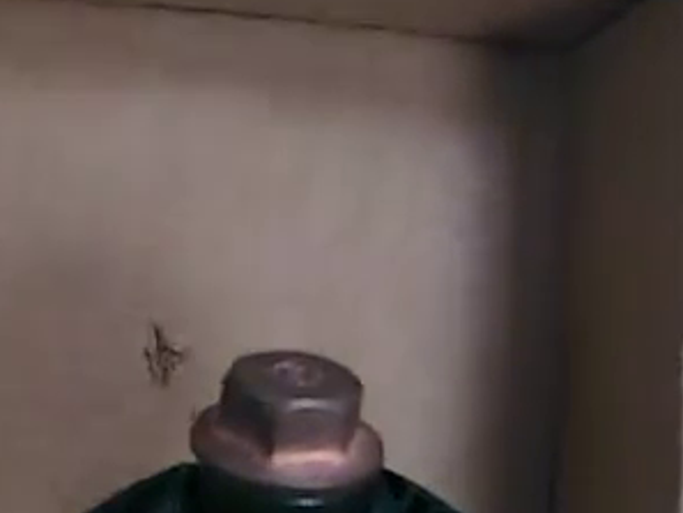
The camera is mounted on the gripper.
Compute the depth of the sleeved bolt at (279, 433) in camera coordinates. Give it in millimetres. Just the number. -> 111
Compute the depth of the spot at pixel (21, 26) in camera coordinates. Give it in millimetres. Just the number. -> 174
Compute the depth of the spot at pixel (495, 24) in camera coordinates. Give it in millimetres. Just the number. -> 174
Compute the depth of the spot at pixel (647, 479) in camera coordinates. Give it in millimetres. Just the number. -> 140
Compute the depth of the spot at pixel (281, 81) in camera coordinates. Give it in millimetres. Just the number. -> 178
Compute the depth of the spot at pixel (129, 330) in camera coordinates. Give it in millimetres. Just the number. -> 167
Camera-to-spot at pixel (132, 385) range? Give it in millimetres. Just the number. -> 166
